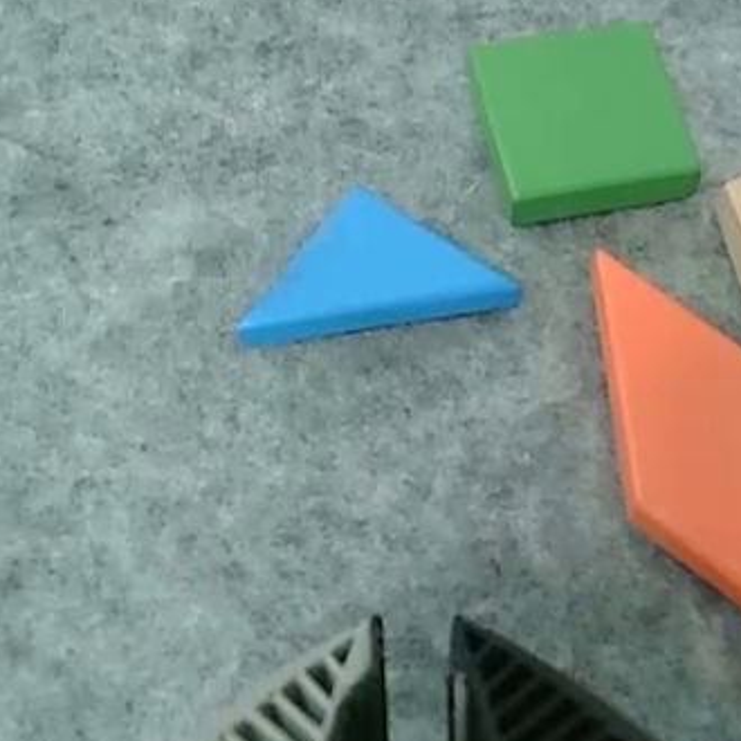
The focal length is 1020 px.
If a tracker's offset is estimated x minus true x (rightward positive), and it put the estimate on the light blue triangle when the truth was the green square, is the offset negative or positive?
negative
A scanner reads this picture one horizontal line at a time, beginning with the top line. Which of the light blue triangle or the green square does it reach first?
the green square
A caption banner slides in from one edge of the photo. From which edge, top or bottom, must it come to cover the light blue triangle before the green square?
bottom
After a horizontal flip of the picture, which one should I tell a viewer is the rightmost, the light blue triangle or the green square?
the light blue triangle
